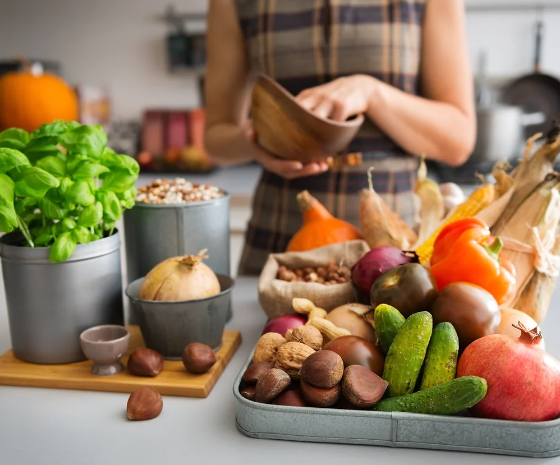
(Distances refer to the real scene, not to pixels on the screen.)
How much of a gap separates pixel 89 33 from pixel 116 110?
0.37m

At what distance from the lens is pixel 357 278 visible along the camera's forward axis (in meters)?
0.68

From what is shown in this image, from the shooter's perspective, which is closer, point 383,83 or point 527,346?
point 527,346

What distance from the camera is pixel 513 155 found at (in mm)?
2261

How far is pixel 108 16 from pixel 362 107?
208 cm

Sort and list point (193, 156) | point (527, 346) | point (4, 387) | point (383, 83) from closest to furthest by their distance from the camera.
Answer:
point (527, 346)
point (4, 387)
point (383, 83)
point (193, 156)

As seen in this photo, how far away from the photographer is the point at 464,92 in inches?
46.1

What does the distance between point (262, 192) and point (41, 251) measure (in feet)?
2.31

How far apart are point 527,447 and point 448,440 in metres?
0.06

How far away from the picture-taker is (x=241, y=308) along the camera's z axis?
0.90 meters

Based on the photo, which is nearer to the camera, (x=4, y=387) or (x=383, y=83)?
(x=4, y=387)

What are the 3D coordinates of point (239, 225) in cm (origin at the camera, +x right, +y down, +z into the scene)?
(-15, -2, 212)

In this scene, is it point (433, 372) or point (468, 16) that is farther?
point (468, 16)

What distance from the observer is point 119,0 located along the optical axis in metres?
2.68

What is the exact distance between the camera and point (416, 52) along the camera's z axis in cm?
120

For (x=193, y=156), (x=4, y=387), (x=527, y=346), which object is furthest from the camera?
(x=193, y=156)

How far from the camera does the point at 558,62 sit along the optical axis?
2468 millimetres

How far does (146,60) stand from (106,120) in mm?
338

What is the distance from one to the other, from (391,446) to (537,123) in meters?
2.13

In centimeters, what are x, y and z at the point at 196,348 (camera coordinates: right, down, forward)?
(-9, 12, 63)

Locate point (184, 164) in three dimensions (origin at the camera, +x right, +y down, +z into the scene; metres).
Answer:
(-0.41, -0.29, 2.53)

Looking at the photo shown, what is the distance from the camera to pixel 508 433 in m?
0.48

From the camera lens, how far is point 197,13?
260 centimetres
